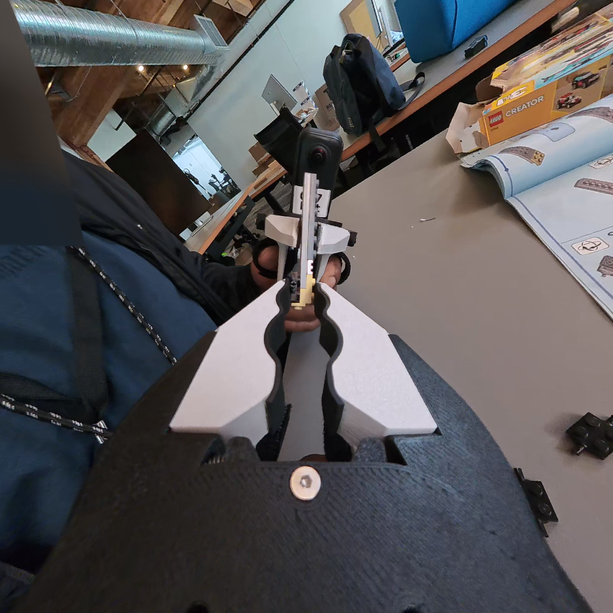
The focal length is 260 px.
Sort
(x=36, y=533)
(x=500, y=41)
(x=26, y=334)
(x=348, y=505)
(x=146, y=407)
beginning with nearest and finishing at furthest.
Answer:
(x=348, y=505)
(x=146, y=407)
(x=36, y=533)
(x=26, y=334)
(x=500, y=41)

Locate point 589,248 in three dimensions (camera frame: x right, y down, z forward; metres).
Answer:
(0.220, -0.045, 0.200)

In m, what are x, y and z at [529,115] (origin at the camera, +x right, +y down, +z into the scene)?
(0.292, -0.251, 0.337)

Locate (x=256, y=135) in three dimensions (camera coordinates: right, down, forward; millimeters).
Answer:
(-298, -1011, 1523)

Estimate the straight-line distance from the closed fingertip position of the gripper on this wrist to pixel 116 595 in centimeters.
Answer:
13.1

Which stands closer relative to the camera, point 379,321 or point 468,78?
point 379,321

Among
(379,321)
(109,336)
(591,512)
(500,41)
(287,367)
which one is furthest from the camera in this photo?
(500,41)

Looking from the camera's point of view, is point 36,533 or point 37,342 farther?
point 37,342

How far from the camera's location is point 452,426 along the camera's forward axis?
2.58 inches

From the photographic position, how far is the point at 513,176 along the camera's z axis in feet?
0.87

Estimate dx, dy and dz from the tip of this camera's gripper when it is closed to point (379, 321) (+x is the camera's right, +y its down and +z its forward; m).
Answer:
(0.081, 0.031, 0.127)

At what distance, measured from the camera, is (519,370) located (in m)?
0.17

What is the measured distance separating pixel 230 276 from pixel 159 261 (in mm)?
103

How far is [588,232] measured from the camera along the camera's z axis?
0.21m

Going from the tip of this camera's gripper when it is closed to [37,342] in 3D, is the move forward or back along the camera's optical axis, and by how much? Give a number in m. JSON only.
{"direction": "forward", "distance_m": 0.031}

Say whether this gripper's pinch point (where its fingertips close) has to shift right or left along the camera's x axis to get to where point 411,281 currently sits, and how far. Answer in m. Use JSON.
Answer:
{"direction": "right", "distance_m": 0.120}

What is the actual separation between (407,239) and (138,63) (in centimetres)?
483.9

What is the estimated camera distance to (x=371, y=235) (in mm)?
414

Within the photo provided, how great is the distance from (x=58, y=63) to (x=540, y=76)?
3.89 m

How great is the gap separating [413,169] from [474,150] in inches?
4.23

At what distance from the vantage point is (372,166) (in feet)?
3.65

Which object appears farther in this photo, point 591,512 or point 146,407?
point 591,512

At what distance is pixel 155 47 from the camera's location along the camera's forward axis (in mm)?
3314

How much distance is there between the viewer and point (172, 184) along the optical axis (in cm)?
211.6

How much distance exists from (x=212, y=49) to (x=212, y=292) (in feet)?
20.56

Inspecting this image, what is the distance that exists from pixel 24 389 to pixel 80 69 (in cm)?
610.8

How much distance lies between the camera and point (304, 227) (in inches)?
5.62
